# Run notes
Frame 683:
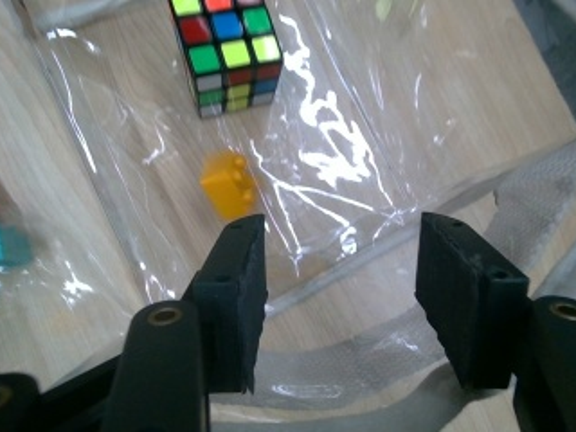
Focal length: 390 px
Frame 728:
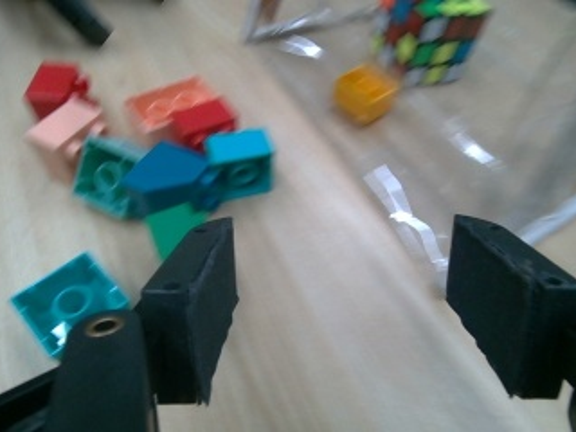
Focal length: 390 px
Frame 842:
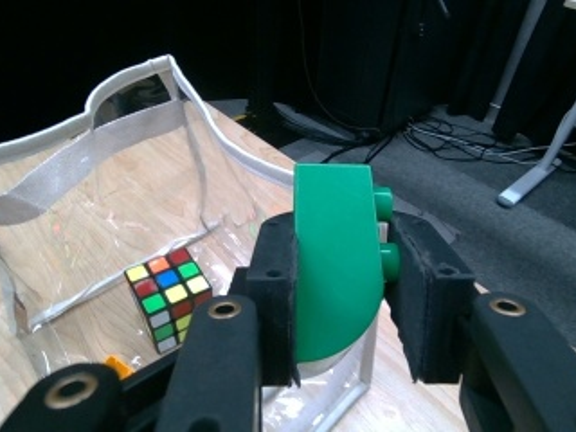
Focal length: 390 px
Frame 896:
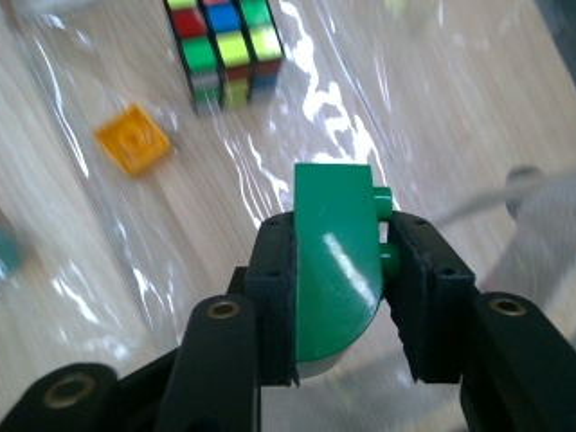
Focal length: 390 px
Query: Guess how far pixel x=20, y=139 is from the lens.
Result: 24.9 cm
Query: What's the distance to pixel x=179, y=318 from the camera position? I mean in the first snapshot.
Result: 6.7 cm
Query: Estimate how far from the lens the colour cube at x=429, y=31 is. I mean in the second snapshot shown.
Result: 25.4 cm
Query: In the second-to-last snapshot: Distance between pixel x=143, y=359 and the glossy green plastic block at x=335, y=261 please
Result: 30.4 cm
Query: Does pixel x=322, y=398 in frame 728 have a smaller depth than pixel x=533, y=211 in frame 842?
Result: Yes
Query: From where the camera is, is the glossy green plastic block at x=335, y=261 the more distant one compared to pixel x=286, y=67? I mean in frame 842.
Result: No
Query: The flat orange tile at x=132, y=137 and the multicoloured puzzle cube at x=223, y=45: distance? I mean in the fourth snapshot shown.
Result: 7.8 cm
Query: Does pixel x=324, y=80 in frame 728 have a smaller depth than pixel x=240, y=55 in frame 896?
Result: No
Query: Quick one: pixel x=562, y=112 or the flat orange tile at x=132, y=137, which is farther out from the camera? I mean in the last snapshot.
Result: Pixel x=562, y=112
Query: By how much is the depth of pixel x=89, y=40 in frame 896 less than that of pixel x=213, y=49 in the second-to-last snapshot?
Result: 122.4 cm
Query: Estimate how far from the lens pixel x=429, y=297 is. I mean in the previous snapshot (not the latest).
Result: 7.1 cm
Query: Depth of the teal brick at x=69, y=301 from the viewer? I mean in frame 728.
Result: 16.4 cm
